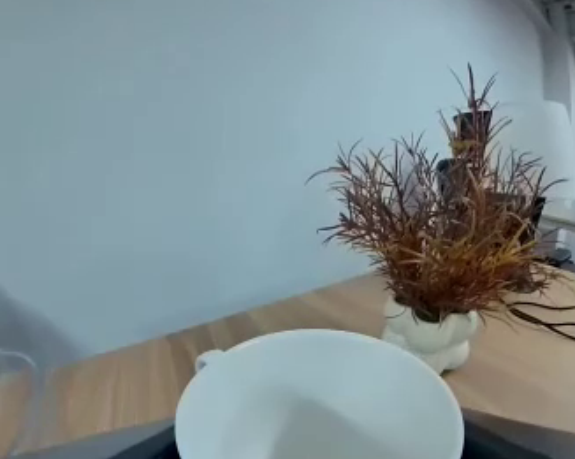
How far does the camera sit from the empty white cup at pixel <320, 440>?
90 mm
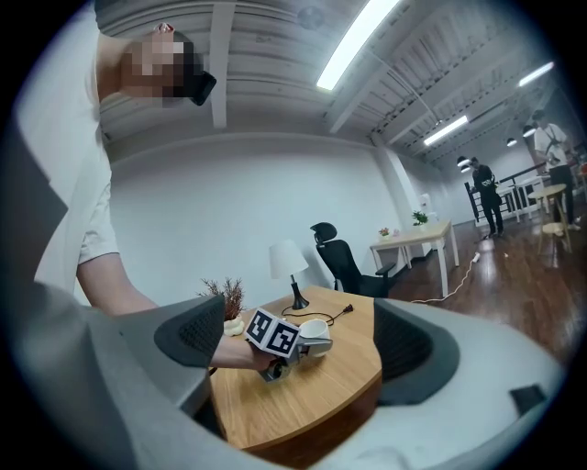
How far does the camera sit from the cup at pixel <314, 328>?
336 mm
